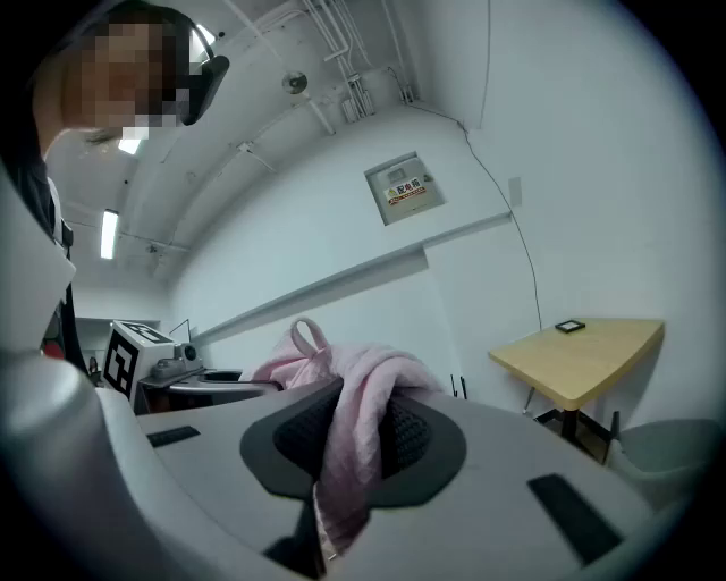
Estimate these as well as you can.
The spot at pixel 222,232 has a depth from the camera of 1.73 m.
The camera sees the spot at pixel 298,264 at a depth of 1.28 m.
The distance between the lens and the spot at pixel 281,187 is 1.45 m.
In this photo, of the spot at pixel 285,250 and the spot at pixel 437,238, the more distant one is the spot at pixel 285,250.
Of the two, the spot at pixel 245,219 and the spot at pixel 437,168, the one nearest the camera is the spot at pixel 437,168.
The distance of the spot at pixel 437,238 from the spot at pixel 245,219 is about 1.91 m.
